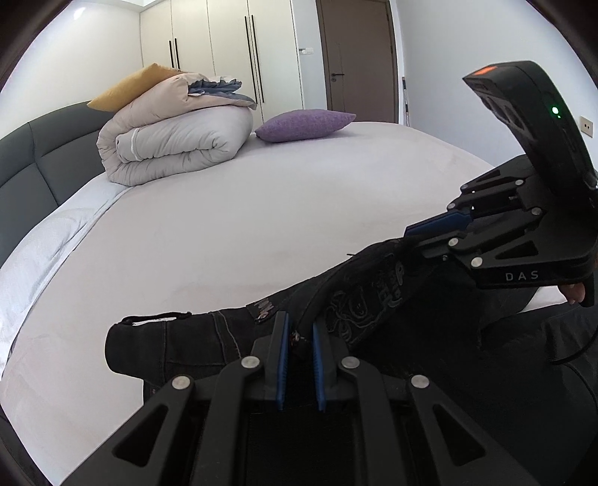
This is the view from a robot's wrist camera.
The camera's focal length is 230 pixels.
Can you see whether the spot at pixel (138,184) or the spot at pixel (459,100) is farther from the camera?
The spot at pixel (459,100) is more distant.
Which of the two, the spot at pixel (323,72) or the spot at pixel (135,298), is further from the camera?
I think the spot at pixel (323,72).
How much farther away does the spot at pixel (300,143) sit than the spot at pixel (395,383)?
79.2 centimetres farther.
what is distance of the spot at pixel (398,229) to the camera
Close to 34.1 centimetres.
